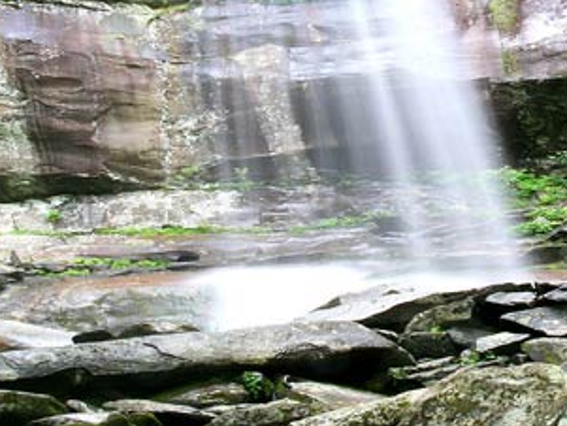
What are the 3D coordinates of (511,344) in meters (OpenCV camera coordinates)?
(1.73, 0.99, 7.48)

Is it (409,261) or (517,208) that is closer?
(409,261)

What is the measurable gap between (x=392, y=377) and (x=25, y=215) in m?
11.0

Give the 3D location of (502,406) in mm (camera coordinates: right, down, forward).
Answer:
(986, 867, 4444)

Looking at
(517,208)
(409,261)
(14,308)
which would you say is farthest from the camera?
(517,208)

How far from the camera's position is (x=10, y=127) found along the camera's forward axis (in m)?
16.8

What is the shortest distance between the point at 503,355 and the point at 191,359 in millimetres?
2263

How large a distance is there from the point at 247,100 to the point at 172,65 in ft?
4.67

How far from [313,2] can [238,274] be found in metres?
7.46

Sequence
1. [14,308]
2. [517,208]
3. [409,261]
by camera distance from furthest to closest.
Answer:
[517,208] → [409,261] → [14,308]

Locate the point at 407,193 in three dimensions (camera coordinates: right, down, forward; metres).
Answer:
(2.20, -0.35, 17.50)

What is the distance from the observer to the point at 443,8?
59.8 feet

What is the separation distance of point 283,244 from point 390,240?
1641 millimetres

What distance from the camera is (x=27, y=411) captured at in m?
6.22

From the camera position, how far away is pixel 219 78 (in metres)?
17.9

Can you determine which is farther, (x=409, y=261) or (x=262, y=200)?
(x=262, y=200)

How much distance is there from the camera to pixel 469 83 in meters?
17.5

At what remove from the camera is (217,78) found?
17.9 metres

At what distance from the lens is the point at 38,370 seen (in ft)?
22.9

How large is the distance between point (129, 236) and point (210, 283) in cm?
398

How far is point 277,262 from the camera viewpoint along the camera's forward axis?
1369 cm

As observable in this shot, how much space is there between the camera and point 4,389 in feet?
22.3
